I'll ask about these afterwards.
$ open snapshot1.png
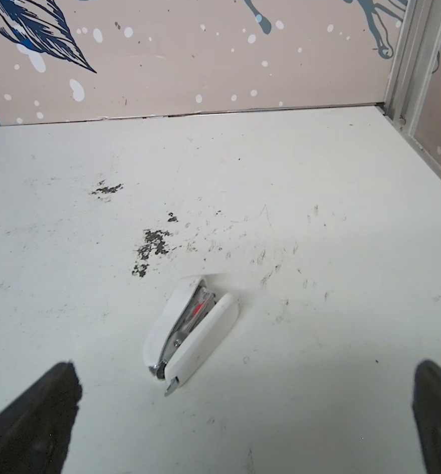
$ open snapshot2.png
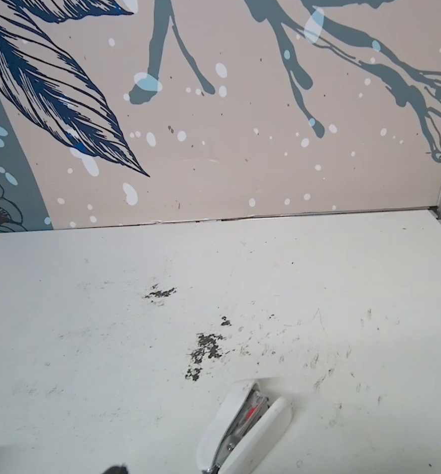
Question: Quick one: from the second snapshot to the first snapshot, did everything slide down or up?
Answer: up

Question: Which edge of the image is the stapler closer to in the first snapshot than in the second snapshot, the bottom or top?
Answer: top

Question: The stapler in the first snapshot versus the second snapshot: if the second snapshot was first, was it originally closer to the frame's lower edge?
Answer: yes

